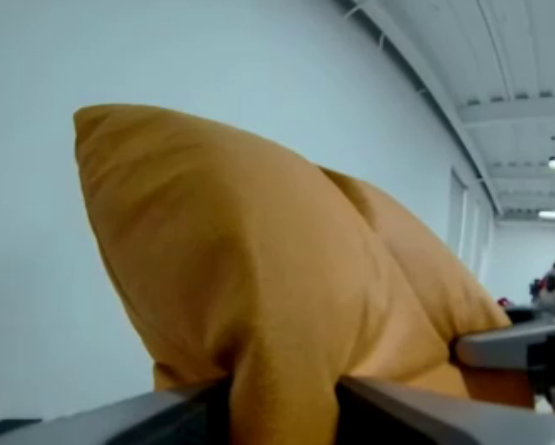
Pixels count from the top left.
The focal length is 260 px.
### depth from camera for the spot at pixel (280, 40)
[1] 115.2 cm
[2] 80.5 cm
1

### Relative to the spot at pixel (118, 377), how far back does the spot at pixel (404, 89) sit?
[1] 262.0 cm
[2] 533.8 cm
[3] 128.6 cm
3

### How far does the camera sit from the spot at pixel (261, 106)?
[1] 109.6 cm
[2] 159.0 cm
1

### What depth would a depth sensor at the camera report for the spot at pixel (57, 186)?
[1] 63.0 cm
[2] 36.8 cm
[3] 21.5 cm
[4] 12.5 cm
1

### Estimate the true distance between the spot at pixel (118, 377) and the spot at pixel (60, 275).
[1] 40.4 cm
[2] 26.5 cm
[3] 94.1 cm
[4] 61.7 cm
1

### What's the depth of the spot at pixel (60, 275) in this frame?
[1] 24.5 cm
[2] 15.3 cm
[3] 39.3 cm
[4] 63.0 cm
4

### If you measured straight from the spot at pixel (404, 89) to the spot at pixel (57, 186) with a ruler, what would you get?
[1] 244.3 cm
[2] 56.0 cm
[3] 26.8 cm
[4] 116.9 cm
1

